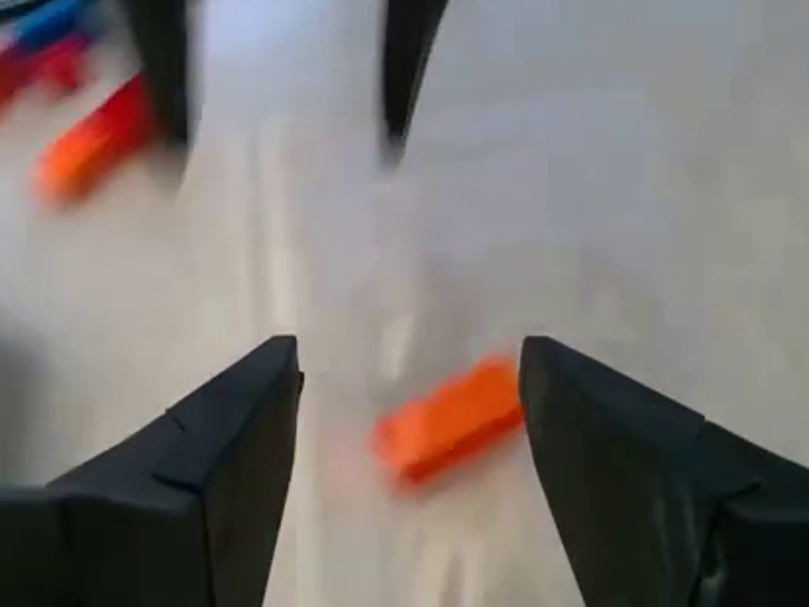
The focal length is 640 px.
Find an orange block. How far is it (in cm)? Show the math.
Position in the image: (442, 427)
Edge pixels: (437, 392), (473, 455)
Size in pixels = sqrt((473 - 437)**2 + (455 - 392)**2) = 73 px
Real size ~ 2.8 cm
Distance = focal length * real size / size in pixels = 640 * 2.8 / 73 = 24.5 cm
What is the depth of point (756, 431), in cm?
24.8
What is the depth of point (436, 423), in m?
0.235
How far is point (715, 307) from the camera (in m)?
0.277
